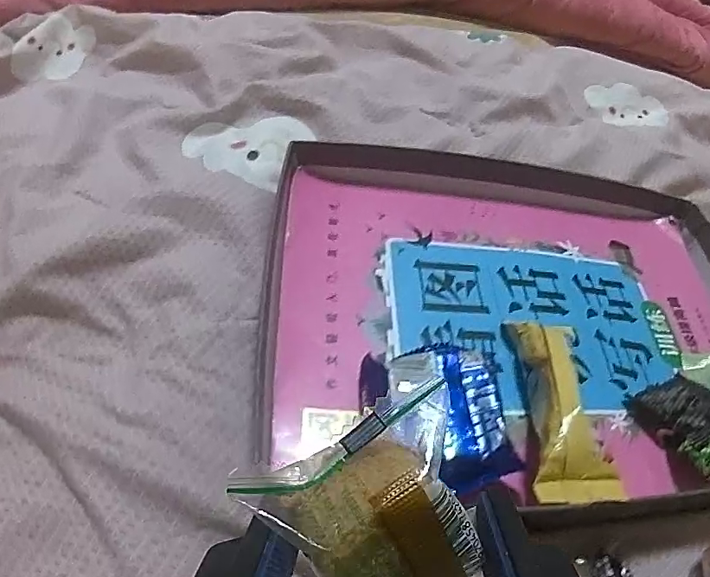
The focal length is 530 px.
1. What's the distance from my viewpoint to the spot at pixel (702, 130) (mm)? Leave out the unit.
470
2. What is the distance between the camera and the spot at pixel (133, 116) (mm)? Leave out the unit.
362
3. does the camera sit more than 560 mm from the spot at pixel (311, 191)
no
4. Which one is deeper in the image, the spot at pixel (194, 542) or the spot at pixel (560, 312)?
spot at pixel (560, 312)
